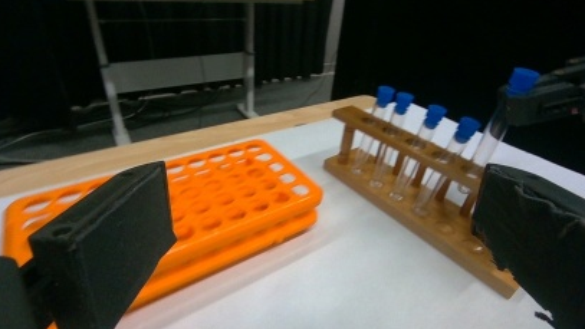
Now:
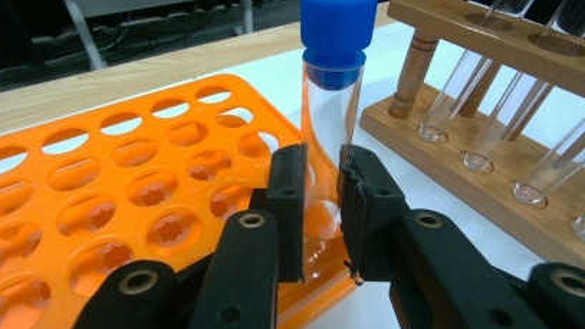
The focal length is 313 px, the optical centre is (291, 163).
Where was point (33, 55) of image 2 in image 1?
[70, 121]
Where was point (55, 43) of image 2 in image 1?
[83, 112]
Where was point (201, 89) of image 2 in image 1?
[247, 146]
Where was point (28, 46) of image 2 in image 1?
[67, 114]
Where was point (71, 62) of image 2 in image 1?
[96, 128]
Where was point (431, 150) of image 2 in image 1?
[356, 179]
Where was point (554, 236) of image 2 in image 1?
[402, 212]
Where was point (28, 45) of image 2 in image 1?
[68, 113]
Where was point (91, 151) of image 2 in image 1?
[209, 167]
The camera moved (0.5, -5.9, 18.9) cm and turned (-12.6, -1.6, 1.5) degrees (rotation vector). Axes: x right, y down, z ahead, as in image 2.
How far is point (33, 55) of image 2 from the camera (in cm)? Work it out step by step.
Match in image 1: (70, 121)
Lens distortion: small
Without the rotation = (70, 121) rotated by (12.6, 1.6, -1.5) degrees = (70, 55)
Disparity in x = 70 - 33 = 37 px
Pixels from centre = 70 - 291 = -221 px
Depth = (focal length * move right - pixels from centre * move ahead) / disparity = (313 * 0.5 - (-221) * 18.9) / 37 = (156.5 - (-4176.9)) / 37 = 4333.4 / 37 = 117.1 cm
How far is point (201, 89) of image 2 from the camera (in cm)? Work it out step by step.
Match in image 1: (247, 146)
Lens distortion: small
Without the rotation = (247, 146) rotated by (12.6, 1.6, -1.5) degrees = (253, 76)
Disparity in x = 253 - 201 = 52 px
Pixels from centre = 253 - 291 = -38 px
Depth = (focal length * move right - pixels from centre * move ahead) / disparity = (313 * 0.5 - (-38) * 18.9) / 52 = (156.5 - (-718.2)) / 52 = 874.7 / 52 = 16.8 cm
